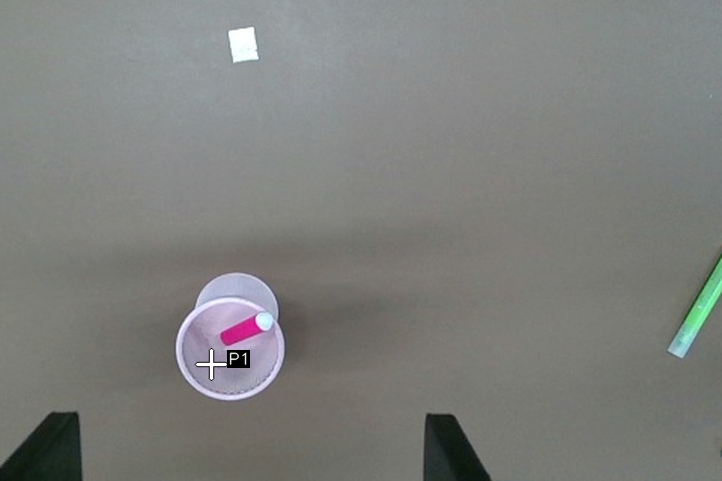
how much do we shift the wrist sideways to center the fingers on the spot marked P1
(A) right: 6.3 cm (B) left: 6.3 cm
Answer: (B) left: 6.3 cm
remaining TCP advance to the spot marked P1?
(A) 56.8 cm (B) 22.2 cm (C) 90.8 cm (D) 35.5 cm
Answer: (D) 35.5 cm
